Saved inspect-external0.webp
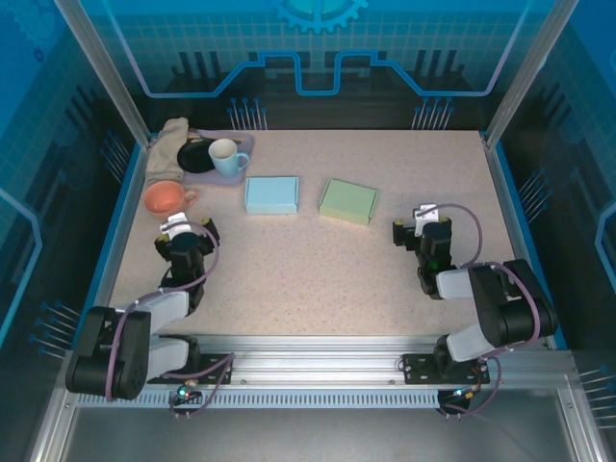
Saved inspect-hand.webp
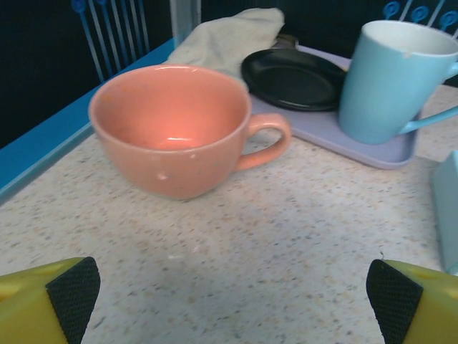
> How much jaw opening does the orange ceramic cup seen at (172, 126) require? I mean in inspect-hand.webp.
Roughly 11.2cm.
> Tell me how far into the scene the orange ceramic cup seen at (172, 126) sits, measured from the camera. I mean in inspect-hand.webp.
25.6cm from the camera.
